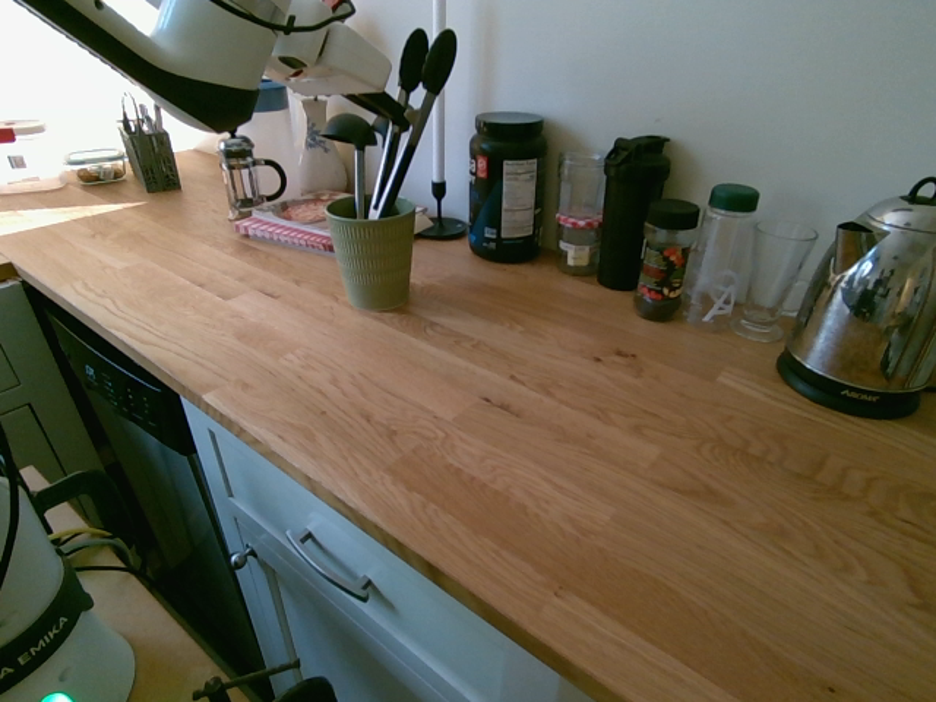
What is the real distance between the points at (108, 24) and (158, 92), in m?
0.089
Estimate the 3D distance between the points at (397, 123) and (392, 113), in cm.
1.7
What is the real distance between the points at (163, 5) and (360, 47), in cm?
19.2
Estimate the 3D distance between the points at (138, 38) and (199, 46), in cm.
5.7
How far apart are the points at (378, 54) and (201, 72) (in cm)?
20.6
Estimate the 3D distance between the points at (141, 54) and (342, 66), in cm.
21.4
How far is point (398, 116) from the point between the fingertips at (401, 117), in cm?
1.4
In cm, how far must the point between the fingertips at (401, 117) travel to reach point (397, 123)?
1.5
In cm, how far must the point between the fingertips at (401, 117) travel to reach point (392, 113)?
2.4
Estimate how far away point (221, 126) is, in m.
0.552
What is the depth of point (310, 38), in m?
0.598
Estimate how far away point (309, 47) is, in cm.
59.9
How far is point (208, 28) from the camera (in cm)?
50.1
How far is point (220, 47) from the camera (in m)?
0.507
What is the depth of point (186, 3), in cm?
49.8
